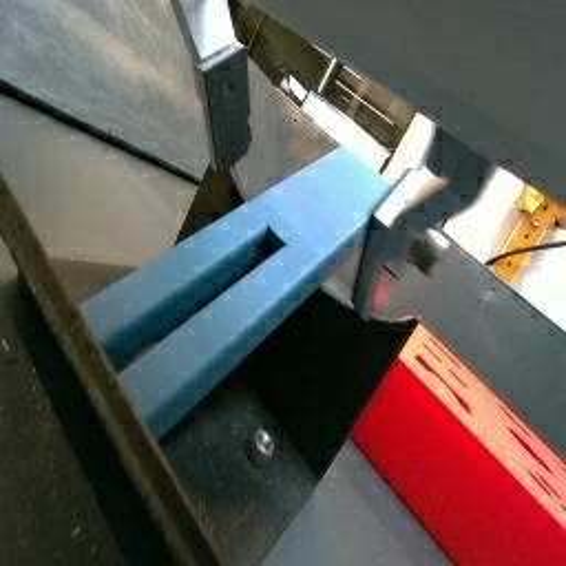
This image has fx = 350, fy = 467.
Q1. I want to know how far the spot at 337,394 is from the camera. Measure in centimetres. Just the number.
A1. 14.8

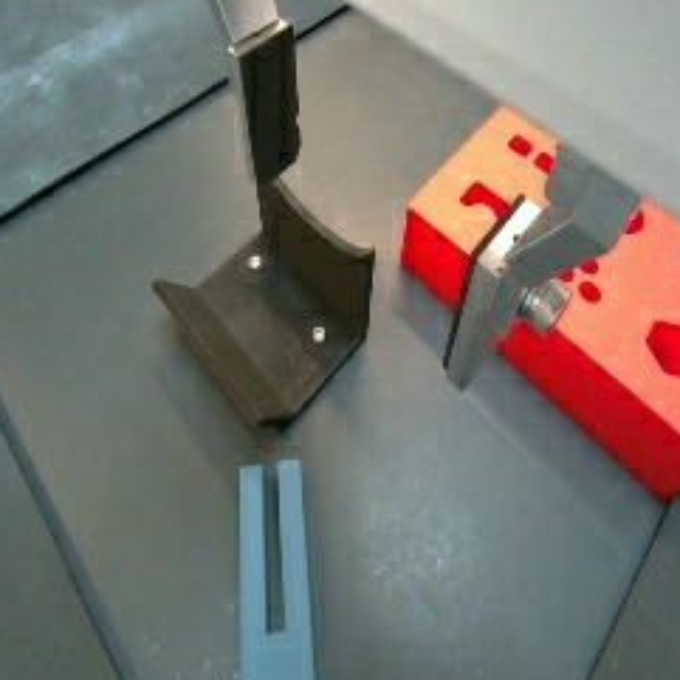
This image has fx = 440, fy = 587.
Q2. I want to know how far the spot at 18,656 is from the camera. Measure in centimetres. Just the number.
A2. 21.7

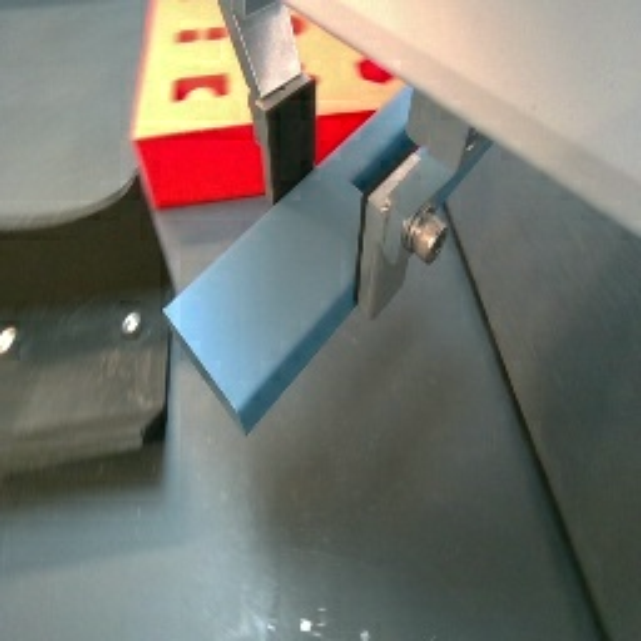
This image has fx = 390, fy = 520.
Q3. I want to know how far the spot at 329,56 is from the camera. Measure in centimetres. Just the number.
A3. 32.5

